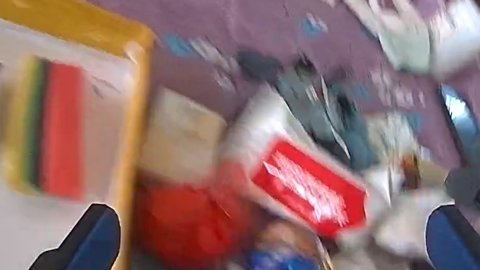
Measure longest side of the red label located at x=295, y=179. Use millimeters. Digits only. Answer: 78
